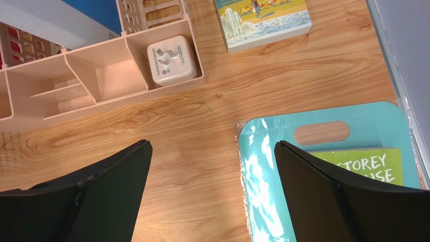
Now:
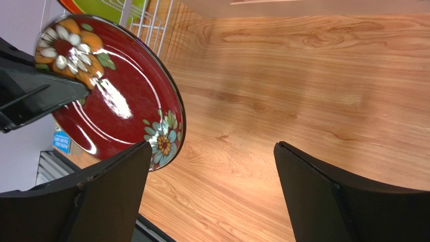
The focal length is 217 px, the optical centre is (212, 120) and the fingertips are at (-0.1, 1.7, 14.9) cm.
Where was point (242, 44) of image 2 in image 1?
[74, 144]
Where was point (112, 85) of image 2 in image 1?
out of view
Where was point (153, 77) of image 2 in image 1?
out of view
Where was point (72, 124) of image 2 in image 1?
out of view
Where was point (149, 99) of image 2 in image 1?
out of view
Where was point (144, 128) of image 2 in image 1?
out of view
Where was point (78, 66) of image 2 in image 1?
out of view
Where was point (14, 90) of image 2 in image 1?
out of view
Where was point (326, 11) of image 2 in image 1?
[129, 101]
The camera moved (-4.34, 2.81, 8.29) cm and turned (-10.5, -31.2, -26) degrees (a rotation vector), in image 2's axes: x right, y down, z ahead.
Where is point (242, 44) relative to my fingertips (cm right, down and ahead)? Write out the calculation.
Same point in image 1: (74, 144)
Lens distortion: small
With the camera's turn undone = (74, 144) rotated by (10.5, 31.2, 26) degrees = (214, 74)
Shift in y = 74 - 44 = 30 px
Pixels from centre = 74 - 120 = -46 px
Depth = (focal length × move down - pixels from centre × move ahead) / shift = (217 × 2.81 - (-46) × 8.29) / 30 = (609.77 - (-381.34)) / 30 = 991.11 / 30 = 33.0 cm
Right of the camera = (x - centre x) × depth / focal length = (242 - 212) × 33.0 / 217 = 4.6 cm
Down from the camera = (y - centre y) × depth / focal length = (44 - 120) × 33.0 / 217 = -11.6 cm
Offset = (right, down, depth) - fingertips = (4.6, -11.6, 33.0) - (-0.1, 1.7, 14.9) = (4.7, -13.3, 18.1) cm
Is that point where the fingertips would close? no
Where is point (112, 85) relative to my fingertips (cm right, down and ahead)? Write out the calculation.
Same point in image 1: out of view, so can't triangulate
Depth by eye ≈ 20.0 cm
Right of the camera = (x - centre x) × depth / focal length = (112 - 212) × 20.0 / 217 = -9.2 cm
Down from the camera = (y - centre y) × depth / focal length = (85 - 120) × 20.0 / 217 = -3.2 cm
Offset = (right, down, depth) - fingertips = (-9.2, -3.2, 20.0) - (-0.1, 1.7, 14.9) = (-9.1, -4.9, 5.1) cm
Is that point where the fingertips would close? no
